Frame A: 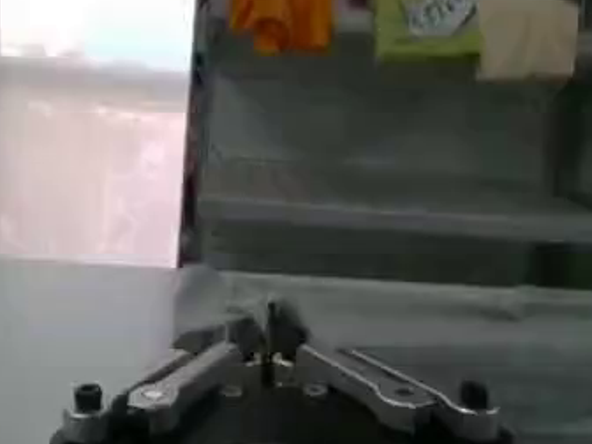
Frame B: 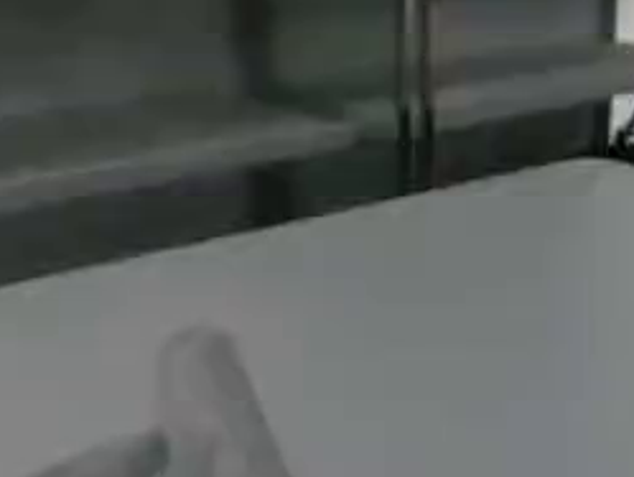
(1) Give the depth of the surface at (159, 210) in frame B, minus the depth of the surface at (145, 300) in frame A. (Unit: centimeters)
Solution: 111.1 centimetres
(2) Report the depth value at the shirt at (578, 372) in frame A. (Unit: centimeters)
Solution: Roughly 44.5 centimetres
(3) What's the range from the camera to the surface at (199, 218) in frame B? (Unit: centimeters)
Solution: Roughly 162.3 centimetres
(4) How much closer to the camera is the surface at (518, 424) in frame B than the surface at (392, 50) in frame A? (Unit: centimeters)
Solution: 63.8 centimetres
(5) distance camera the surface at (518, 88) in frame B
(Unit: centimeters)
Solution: Roughly 163.3 centimetres
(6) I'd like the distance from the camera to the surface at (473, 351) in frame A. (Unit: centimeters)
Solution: Roughly 45.6 centimetres
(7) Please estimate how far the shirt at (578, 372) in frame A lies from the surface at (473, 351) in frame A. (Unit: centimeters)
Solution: Roughly 7.1 centimetres
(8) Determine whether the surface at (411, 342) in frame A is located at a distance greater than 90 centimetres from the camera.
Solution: Nope
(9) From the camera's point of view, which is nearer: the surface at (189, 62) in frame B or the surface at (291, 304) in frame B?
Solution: The surface at (291, 304) in frame B
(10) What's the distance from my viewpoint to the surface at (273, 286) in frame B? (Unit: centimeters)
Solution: Roughly 56.3 centimetres
